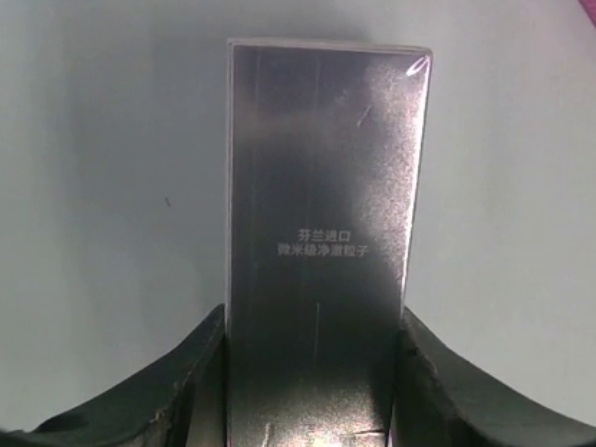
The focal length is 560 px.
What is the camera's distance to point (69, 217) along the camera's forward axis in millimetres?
150

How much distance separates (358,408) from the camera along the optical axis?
0.399 feet

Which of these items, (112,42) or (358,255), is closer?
(358,255)

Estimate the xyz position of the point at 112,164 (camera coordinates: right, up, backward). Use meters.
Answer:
(-0.048, 0.015, -0.147)

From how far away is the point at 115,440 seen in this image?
63 millimetres

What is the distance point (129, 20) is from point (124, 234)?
0.177ft

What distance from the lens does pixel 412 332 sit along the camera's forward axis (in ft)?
0.39

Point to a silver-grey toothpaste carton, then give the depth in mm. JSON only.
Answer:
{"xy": [322, 189], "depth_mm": 109}

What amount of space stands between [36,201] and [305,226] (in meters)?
0.08

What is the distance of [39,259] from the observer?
5.99 inches

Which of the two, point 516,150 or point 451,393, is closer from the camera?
point 451,393

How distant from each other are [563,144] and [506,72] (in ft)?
0.09

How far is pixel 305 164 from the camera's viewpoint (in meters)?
0.11

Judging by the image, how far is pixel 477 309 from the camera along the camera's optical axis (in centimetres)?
17.0

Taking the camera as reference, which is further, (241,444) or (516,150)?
(516,150)

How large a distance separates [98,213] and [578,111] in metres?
0.13

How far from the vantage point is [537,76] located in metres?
0.15

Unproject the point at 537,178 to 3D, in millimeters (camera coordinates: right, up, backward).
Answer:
(69, 13, -160)
